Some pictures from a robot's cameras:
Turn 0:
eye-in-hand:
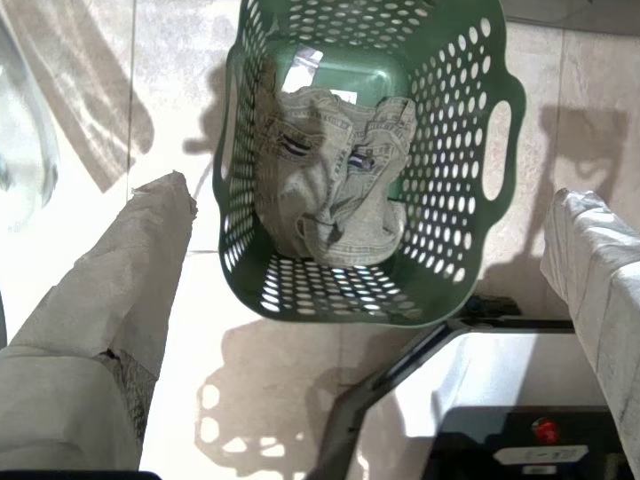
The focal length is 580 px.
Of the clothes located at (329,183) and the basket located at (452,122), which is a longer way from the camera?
the clothes
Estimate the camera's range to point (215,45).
33.7 inches
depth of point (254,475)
36.2 inches
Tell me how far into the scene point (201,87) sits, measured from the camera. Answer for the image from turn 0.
33.8 inches
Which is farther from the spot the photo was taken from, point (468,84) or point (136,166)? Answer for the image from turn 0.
point (136,166)
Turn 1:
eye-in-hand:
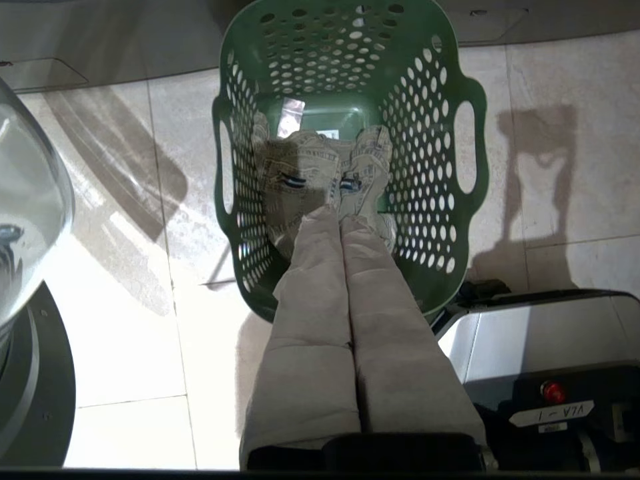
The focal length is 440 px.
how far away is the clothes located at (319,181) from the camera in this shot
29.4 inches
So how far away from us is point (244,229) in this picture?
22.1 inches
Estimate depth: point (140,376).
30.7 inches
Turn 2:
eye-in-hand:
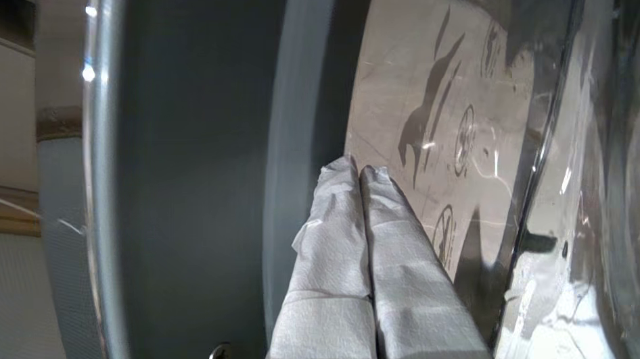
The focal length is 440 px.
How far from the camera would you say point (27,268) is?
42.7 inches
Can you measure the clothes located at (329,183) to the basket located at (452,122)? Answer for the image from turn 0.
8.5 inches
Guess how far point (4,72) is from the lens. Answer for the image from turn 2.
36.7 inches
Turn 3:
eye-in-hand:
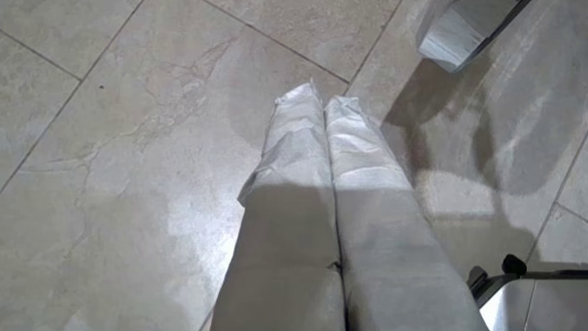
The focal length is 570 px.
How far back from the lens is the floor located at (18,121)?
30.7 inches
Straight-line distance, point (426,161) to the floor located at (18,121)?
22.8 inches
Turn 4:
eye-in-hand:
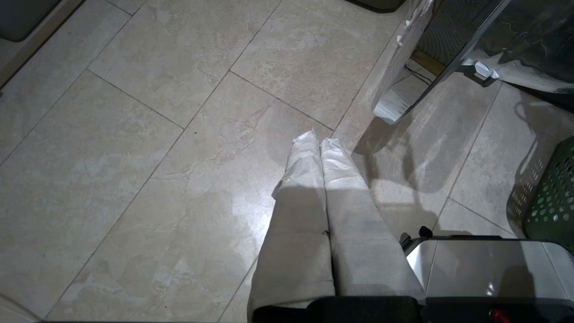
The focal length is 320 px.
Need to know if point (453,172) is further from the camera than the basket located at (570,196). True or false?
true
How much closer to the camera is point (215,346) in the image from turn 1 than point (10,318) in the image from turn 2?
6.9 inches
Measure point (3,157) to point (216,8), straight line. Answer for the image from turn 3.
14.7 inches
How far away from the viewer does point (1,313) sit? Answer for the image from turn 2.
37.9 inches
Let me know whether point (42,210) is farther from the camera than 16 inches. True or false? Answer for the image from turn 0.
true
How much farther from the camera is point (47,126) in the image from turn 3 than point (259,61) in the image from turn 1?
7.0 inches
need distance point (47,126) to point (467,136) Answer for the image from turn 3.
23.6 inches
